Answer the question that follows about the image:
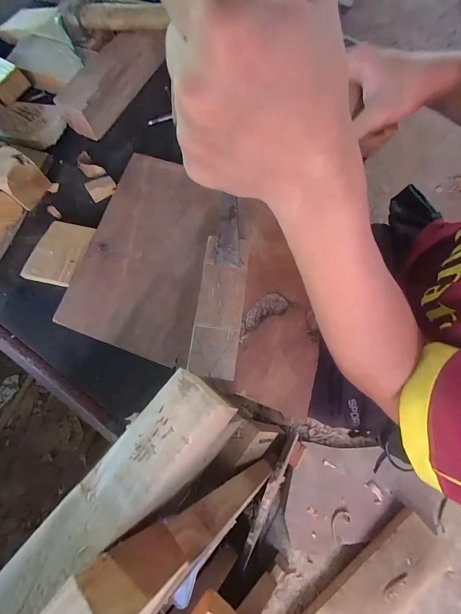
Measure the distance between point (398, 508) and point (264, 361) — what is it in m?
0.927

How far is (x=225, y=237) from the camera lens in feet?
0.742

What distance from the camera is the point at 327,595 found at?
0.757 meters

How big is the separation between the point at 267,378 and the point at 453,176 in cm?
144.5

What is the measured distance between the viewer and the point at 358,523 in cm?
81.9

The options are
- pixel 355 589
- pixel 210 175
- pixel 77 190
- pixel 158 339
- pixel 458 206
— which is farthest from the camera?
pixel 458 206

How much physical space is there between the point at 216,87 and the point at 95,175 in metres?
0.293

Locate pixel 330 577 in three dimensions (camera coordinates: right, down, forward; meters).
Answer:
(0.282, 0.763, 0.778)

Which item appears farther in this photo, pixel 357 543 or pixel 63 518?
pixel 357 543

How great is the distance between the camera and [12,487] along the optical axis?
2.762ft

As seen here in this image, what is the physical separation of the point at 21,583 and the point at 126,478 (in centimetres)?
7.4

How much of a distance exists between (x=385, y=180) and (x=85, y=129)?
1255mm

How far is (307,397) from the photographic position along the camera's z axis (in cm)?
25.5

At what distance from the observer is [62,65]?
35.0 centimetres

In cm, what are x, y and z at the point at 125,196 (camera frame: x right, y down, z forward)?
(-12.0, -12.7, 31.5)

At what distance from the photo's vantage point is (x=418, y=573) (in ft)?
2.469

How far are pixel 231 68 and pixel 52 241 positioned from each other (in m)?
0.285

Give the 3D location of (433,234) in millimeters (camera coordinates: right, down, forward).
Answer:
(338, -120, 458)

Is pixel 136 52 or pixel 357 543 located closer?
pixel 136 52

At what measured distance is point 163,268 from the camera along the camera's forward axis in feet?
0.952

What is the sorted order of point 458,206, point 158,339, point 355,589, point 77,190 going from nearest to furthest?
point 158,339
point 77,190
point 355,589
point 458,206

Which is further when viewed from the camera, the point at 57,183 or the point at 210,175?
the point at 57,183

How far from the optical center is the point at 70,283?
29.1 cm
